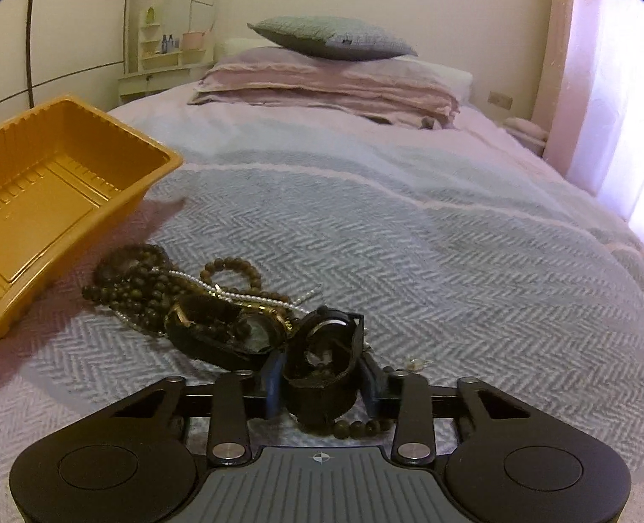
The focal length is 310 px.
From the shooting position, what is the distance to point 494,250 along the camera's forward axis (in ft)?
0.896

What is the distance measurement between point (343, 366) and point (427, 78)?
2.876 ft

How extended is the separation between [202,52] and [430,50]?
1.423m

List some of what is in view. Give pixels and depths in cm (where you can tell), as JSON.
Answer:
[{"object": "black watch", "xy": [321, 354], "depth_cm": 13.3}, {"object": "orange tray", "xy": [46, 173]}, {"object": "bed", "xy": [406, 245], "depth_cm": 27.0}]

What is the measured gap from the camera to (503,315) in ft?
0.679

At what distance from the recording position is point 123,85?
60.57 inches

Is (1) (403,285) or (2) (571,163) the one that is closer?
(1) (403,285)

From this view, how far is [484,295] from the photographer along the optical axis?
0.226 metres

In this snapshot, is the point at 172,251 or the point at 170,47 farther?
the point at 170,47

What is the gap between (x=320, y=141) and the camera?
463 millimetres

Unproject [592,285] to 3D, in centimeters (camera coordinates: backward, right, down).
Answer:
(-21.8, 25.7, 1.7)

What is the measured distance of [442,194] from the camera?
15.18 inches

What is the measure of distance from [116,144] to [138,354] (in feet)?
0.829

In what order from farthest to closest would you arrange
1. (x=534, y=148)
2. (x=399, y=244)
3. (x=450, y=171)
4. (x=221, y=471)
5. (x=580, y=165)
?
(x=534, y=148) → (x=580, y=165) → (x=450, y=171) → (x=399, y=244) → (x=221, y=471)

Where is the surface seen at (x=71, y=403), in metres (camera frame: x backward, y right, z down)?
(-0.114, -0.132, 0.071)

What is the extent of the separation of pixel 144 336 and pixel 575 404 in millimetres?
277

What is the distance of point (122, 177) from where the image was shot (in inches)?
11.57

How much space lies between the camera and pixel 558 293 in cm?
21.5
